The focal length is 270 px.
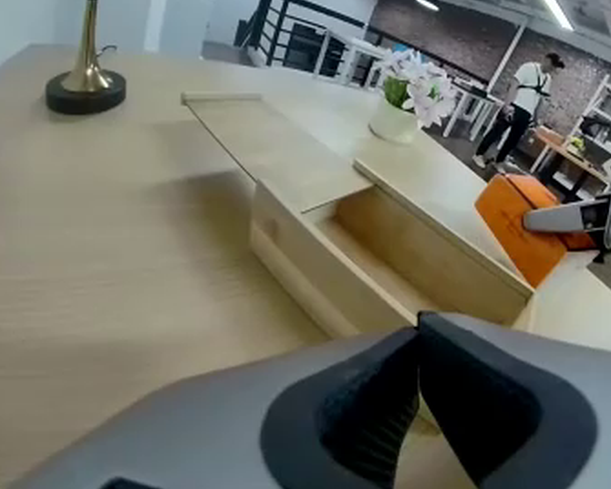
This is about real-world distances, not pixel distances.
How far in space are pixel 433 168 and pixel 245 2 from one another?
527.8 cm

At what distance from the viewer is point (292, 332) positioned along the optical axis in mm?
224

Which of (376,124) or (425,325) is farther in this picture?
(376,124)

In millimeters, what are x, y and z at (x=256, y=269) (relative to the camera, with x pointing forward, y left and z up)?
(259, 43, -22)

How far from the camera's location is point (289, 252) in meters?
0.220

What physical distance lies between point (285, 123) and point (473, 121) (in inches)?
164.13

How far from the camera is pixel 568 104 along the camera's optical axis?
254.5 cm

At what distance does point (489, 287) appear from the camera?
0.210 m

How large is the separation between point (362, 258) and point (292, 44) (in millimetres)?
3708

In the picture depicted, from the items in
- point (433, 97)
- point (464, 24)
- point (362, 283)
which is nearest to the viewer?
point (362, 283)

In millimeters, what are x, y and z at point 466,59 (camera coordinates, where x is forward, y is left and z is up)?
(3549, -2628, 3283)

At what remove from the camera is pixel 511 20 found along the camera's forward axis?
107.31 inches

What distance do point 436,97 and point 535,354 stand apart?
555mm

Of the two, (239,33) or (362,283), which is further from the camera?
(239,33)

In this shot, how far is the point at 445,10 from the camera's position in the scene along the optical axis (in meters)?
3.484

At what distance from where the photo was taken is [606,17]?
1.298 meters

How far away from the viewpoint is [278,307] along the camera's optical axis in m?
0.238

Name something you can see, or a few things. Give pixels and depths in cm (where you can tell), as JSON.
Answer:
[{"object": "orange tissue pack", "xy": [513, 228], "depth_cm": 26.7}, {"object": "wooden box", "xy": [376, 250], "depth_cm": 29.5}, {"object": "pale table", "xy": [31, 250]}]
